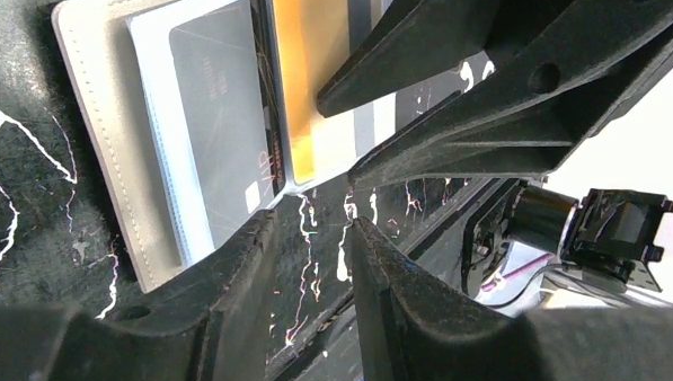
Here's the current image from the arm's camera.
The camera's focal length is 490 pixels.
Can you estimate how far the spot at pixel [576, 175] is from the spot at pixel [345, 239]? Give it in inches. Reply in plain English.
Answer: My estimate is 23.9 inches.
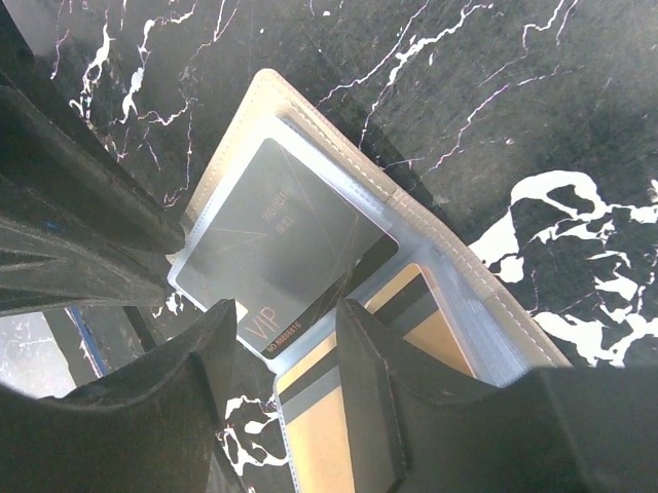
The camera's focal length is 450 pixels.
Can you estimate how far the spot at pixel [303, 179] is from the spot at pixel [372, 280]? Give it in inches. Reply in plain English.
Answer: My estimate is 1.5 inches.
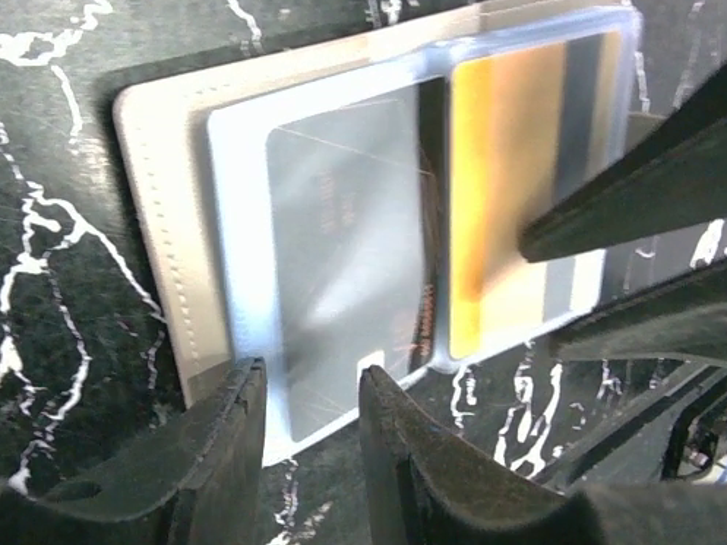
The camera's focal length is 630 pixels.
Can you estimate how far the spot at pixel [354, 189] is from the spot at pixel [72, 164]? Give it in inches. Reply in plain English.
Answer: My estimate is 2.4 inches.
